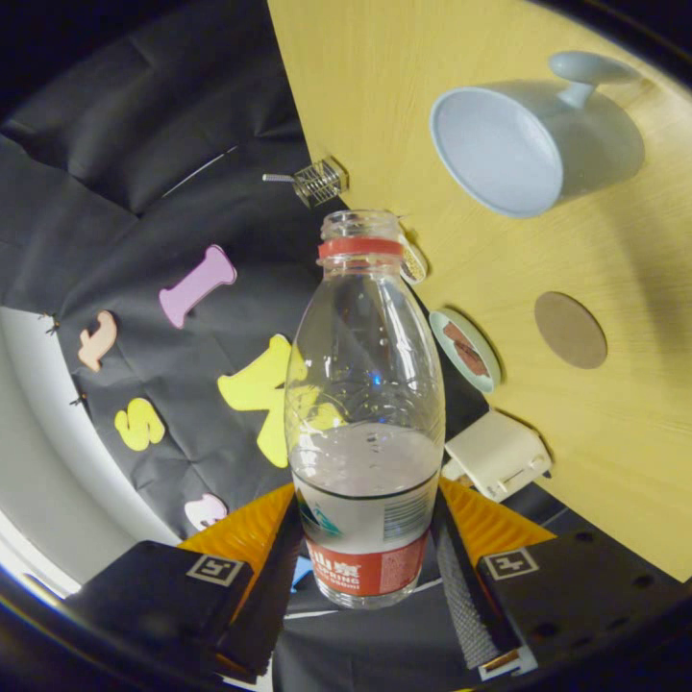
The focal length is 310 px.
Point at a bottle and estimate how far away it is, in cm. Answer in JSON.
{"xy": [364, 381], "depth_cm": 9.3}
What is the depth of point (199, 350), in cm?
81.1
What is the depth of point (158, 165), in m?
0.599
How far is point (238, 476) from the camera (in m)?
0.793
